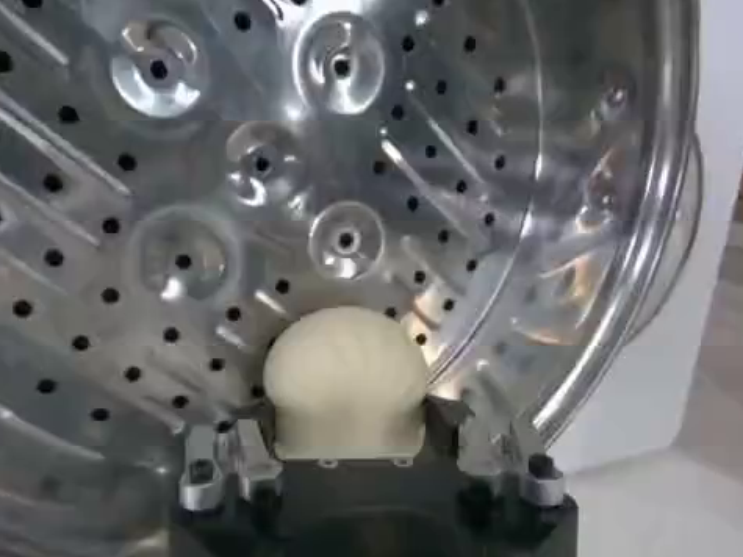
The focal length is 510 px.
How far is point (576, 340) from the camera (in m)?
0.215
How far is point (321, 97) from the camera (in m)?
0.208
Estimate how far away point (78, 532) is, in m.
0.174
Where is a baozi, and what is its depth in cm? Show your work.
Position in the image: (344, 379)
Edge pixels: (263, 383), (426, 383)
Size in the image = 426 - 263 = 163 px
Actual size: about 6.6 cm
Depth = focal length * actual size / size in the image = 510 * 6.6 / 163 = 20.7 cm
